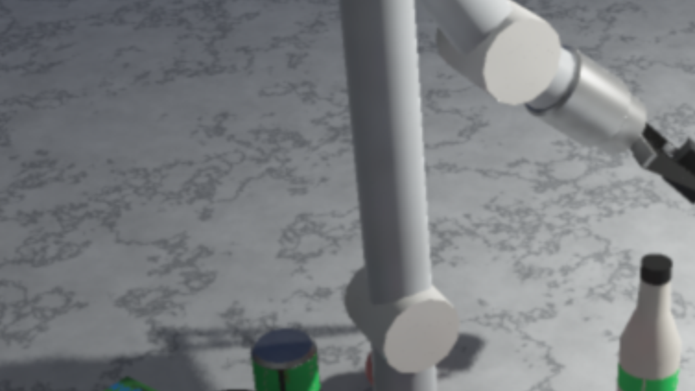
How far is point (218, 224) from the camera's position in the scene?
1.714 meters

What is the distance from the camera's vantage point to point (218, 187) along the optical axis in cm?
180.4

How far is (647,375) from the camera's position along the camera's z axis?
1.179 m

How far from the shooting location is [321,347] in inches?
57.28

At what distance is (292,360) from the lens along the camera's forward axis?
1236 mm

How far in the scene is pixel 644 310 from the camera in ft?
3.817

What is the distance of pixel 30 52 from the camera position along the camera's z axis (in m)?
2.270
